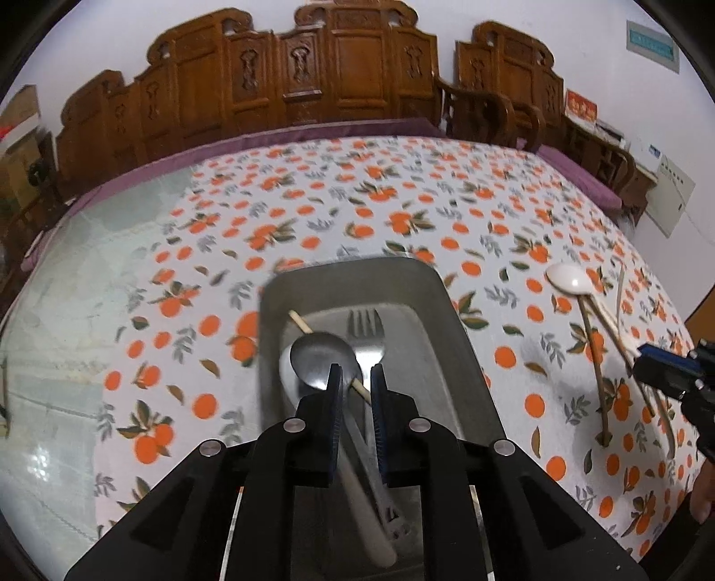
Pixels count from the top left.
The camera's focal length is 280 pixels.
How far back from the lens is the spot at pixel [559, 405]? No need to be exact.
Roughly 171mm from the viewpoint.
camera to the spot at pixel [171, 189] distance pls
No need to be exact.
It's about 404mm away.
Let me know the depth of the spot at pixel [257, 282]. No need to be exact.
Its depth is about 252mm.
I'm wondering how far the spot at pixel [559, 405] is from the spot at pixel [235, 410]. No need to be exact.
~256mm
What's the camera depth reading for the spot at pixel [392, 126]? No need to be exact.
About 920mm from the camera.
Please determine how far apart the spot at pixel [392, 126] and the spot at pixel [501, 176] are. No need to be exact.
Somewhere around 690mm.
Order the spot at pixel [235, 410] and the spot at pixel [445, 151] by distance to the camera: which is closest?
The spot at pixel [235, 410] is nearer the lens.
